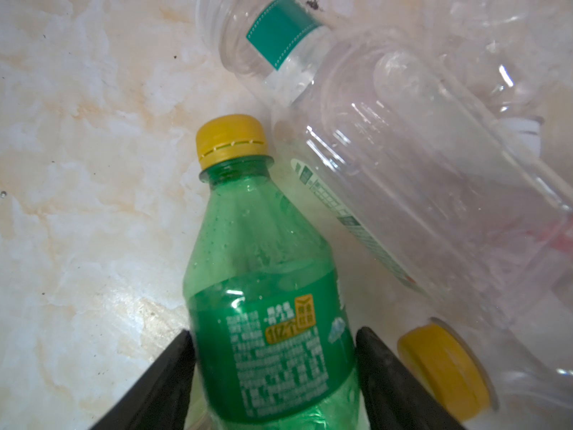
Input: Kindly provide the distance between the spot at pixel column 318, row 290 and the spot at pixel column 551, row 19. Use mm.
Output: Approximately 206 mm
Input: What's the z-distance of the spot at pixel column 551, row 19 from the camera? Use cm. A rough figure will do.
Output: Approximately 15 cm
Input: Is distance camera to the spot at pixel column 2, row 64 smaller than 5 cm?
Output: No
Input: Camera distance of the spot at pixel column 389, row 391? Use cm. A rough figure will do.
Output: Approximately 7 cm
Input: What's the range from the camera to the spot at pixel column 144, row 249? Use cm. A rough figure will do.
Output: Approximately 13 cm
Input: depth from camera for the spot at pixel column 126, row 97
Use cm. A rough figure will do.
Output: Approximately 13 cm
